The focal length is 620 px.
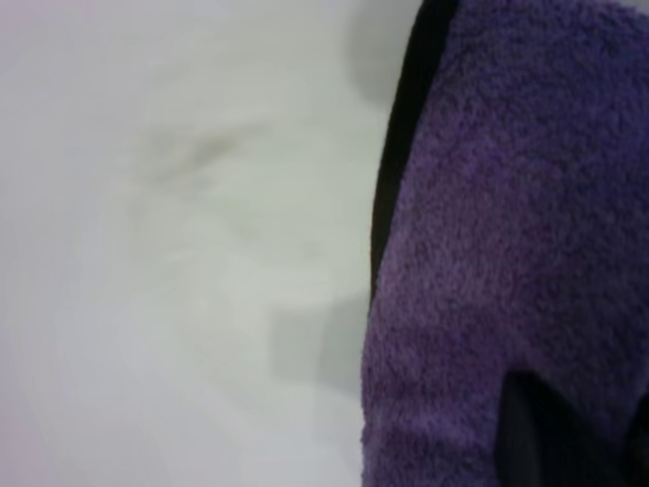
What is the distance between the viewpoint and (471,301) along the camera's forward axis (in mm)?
122

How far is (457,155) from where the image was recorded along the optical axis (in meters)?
0.124

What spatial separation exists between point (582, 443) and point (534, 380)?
0.060ft

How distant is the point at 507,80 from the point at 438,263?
0.038m

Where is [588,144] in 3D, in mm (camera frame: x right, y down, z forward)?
(51, -20, 117)

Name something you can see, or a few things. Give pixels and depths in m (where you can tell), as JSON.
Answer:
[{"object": "rag", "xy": [508, 233], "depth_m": 0.120}, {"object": "coffee stain", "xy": [198, 152]}]

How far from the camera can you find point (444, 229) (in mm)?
125

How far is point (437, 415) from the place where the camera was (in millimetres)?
124

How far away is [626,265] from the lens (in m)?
0.114

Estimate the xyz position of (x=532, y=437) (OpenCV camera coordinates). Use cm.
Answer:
(3.4, 3.0, 9.8)

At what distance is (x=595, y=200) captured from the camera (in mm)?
116

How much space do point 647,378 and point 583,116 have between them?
0.049 metres

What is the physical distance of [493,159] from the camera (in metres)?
0.122

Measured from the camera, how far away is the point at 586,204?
0.116m

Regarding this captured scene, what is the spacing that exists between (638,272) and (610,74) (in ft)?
0.123
